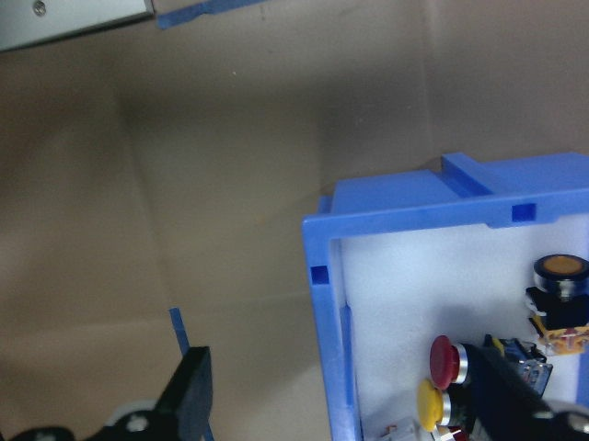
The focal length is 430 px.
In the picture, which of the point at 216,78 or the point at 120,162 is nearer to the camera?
the point at 216,78

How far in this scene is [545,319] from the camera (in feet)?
0.941

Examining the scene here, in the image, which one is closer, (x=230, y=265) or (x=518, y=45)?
(x=518, y=45)

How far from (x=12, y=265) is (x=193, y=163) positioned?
0.198m

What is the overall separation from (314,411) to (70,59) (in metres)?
0.360

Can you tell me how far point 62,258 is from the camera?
0.374 metres

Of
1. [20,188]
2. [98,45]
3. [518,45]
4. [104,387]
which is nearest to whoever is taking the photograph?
[518,45]

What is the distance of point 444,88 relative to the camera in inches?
12.01

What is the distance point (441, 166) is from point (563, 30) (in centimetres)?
11.9

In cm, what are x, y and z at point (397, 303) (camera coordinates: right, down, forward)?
(7.5, 6.3, 32.4)

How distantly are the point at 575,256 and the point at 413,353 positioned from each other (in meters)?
0.134

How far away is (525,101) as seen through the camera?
302 mm

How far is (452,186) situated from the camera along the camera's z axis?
25.9 centimetres

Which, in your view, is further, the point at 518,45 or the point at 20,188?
the point at 20,188

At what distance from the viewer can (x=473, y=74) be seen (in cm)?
30.0

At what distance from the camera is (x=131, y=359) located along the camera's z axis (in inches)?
15.62

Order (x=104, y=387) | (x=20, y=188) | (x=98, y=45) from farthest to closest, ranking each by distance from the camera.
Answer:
(x=104, y=387)
(x=20, y=188)
(x=98, y=45)

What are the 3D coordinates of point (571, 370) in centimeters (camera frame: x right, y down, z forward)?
(20.2, 11.1, 31.3)

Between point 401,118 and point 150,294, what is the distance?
257mm

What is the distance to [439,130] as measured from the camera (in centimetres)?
31.3

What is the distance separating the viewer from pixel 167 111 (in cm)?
33.0

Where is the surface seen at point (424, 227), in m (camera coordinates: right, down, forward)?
(0.058, 0.003, 0.195)

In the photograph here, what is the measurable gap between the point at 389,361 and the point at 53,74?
1.135 feet
